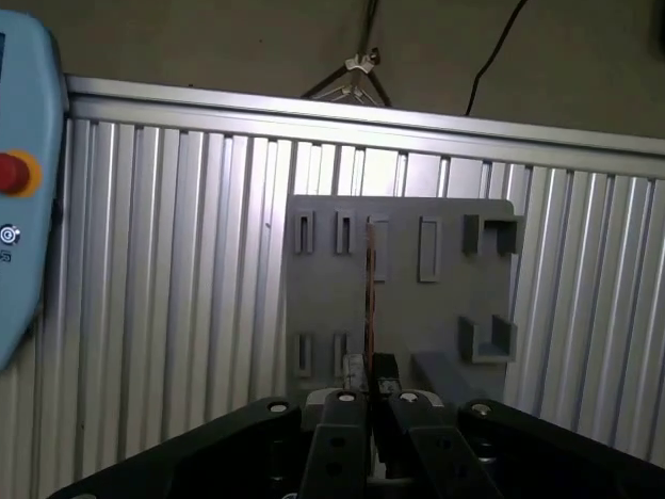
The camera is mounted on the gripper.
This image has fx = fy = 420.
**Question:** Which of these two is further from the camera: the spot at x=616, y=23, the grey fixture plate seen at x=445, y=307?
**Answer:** spot at x=616, y=23

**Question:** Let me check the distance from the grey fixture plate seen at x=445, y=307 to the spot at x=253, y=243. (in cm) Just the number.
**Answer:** 18.6

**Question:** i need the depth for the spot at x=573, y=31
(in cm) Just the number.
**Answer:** 113.5

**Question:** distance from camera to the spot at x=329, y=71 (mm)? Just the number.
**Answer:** 1120

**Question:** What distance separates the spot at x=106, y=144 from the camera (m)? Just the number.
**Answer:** 0.374

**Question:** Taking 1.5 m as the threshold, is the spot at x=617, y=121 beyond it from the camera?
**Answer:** no

